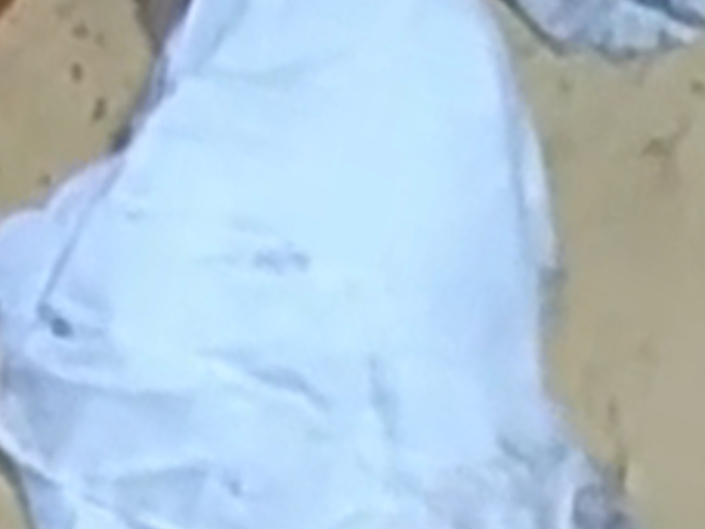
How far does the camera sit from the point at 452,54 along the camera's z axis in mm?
562

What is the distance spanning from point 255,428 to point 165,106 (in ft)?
0.26

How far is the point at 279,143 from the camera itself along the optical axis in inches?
21.48

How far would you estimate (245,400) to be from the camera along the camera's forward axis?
1.707 feet

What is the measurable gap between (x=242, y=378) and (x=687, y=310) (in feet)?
0.39

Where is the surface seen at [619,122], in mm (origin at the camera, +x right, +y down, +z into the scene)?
(68, -36, 618)

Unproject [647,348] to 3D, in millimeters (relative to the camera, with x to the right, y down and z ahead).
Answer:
(69, 20, 571)

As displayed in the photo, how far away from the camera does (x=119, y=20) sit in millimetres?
632

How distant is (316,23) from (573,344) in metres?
0.10

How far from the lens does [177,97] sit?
55.1 cm

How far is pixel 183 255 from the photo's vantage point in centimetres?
53.1

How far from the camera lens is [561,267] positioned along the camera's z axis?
0.58m

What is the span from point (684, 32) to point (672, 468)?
0.459 ft

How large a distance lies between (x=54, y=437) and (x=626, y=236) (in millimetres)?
155

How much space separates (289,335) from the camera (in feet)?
1.72

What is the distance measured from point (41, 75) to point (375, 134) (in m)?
0.11

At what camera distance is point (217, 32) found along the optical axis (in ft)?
1.84

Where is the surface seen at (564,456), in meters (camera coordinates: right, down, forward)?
(0.045, 0.041, 0.520)
